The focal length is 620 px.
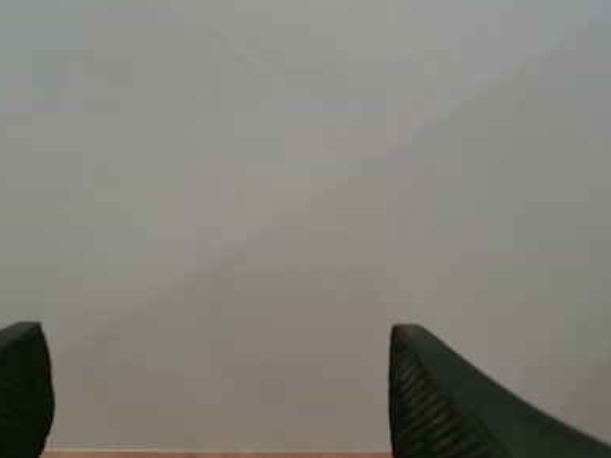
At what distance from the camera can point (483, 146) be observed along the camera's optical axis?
39.3 cm

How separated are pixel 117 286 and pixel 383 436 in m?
0.310

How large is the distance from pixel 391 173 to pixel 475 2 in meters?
0.122

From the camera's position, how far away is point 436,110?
0.375 meters

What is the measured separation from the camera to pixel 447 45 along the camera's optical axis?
34.6 cm

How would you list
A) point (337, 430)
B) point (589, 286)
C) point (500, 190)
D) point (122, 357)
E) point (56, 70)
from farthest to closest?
point (337, 430) > point (122, 357) > point (589, 286) > point (500, 190) > point (56, 70)

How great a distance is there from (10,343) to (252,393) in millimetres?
493

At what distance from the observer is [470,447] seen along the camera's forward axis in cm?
7.8

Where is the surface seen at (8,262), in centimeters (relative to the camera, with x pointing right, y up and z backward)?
(-22.5, -2.5, -46.0)

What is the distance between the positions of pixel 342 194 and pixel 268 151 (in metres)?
0.061

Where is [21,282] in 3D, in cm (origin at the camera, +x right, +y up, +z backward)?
(-22.2, -4.2, -47.5)

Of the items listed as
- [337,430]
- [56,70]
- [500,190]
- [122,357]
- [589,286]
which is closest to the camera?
[56,70]

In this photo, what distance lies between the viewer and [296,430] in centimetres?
61.8

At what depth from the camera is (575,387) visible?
0.570 metres

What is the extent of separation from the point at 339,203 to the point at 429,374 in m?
0.331

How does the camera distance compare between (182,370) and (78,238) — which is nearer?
(78,238)

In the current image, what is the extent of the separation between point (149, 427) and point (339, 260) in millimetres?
292

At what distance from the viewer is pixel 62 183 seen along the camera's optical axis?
1.343 ft

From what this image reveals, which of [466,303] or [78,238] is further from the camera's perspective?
[466,303]

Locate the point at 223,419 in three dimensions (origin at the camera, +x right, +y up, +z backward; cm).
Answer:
(-7.9, -18.3, -60.5)

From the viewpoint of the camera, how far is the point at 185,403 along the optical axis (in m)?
0.587

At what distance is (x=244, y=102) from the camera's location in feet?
1.211

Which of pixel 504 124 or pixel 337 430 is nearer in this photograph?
pixel 504 124
